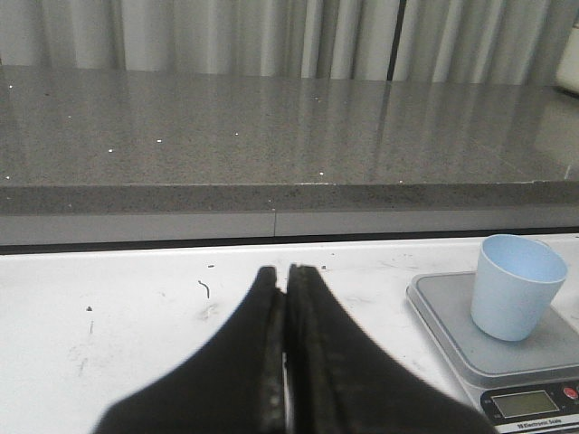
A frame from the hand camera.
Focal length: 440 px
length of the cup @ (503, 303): 9.9cm
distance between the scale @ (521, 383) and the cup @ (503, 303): 7.3cm
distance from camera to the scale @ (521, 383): 40.2cm
